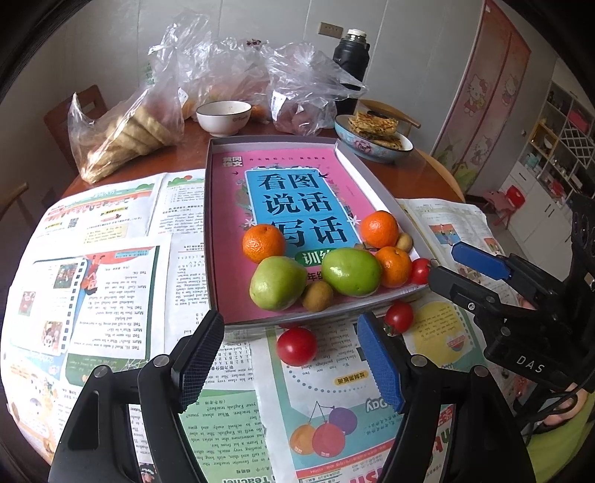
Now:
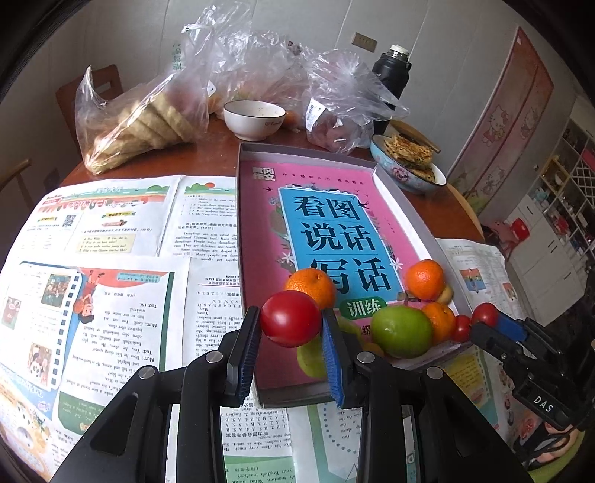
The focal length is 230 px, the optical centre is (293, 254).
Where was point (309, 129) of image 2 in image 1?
[275, 119]
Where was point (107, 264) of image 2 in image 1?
[107, 248]
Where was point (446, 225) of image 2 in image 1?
[417, 188]
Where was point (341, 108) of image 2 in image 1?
[300, 95]
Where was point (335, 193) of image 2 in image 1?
[297, 168]
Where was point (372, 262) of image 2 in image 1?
[328, 220]
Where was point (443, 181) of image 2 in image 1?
[410, 147]
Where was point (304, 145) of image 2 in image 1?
[271, 133]
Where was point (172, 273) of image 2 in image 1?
[158, 246]
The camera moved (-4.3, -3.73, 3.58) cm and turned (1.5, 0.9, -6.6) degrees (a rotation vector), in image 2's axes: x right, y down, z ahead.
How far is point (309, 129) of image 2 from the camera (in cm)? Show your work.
In image 1: (275, 119)
Lens distortion: too large to triangulate
Depth ~ 38.7 cm
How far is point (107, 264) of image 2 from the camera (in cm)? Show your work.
In image 1: (107, 248)
Lens distortion: too large to triangulate
Depth ~ 17.1 cm
